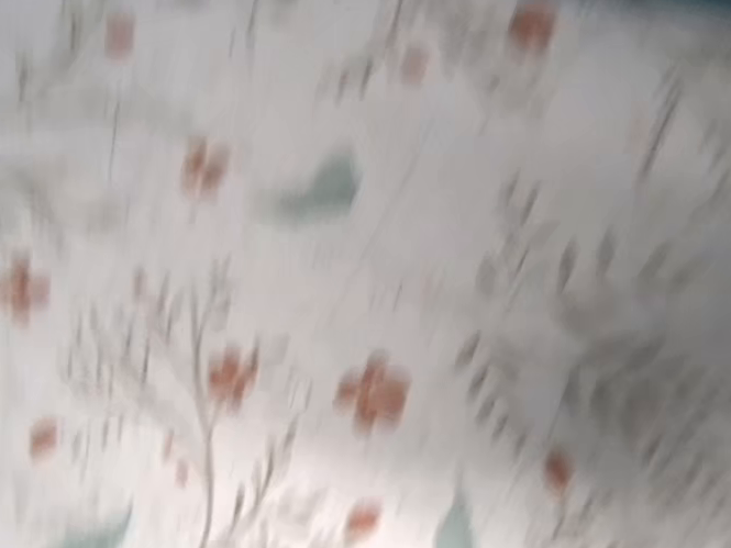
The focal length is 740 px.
> What's the camera depth reading for the spot at pixel (x=72, y=455)?
A) 19.3 cm
B) 30.1 cm
A)
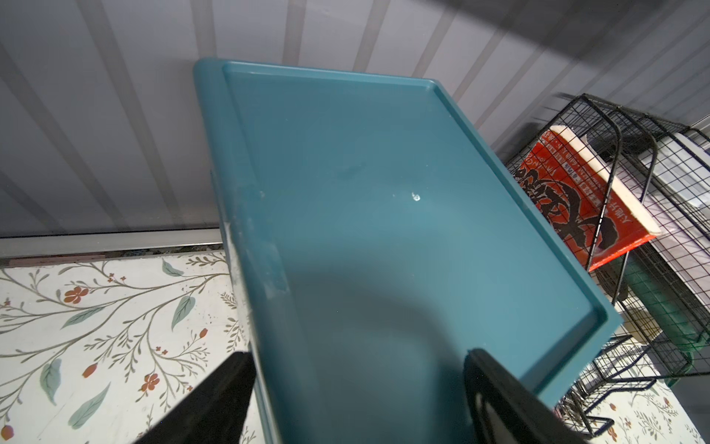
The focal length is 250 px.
> What's the camera depth reading for the spot at pixel (x=602, y=383)?
A) 38.2 cm
B) 75.8 cm
A)
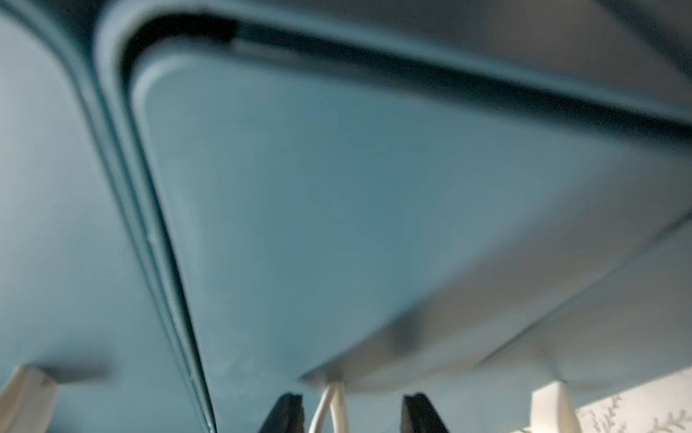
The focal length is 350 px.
> What's the camera depth reading for the spot at pixel (x=67, y=366)?
A) 17.3 cm
B) 9.3 cm
B)
